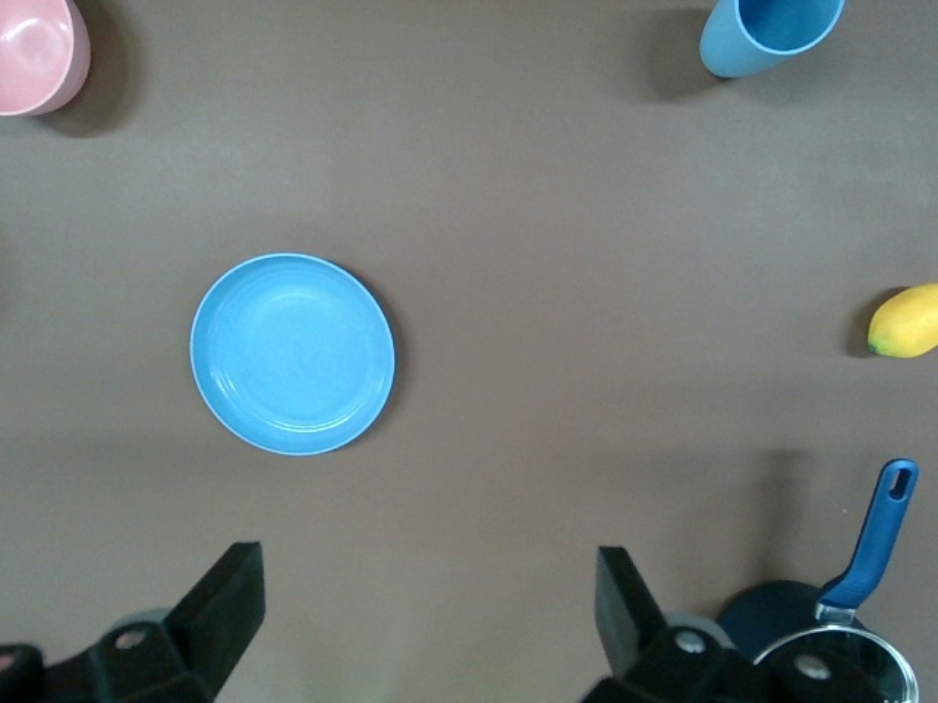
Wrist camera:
To be in line with the blue plate at (x=290, y=344), the fingertips should slide 165 millimetres to the left.
In the gripper's forward direction, the gap from the tips to the blue plate at (x=290, y=344) measures 403 millimetres.
In the wrist camera image, the vertical offset of the blue plate at (x=290, y=344) from the gripper's pointing line is 22 millimetres up.
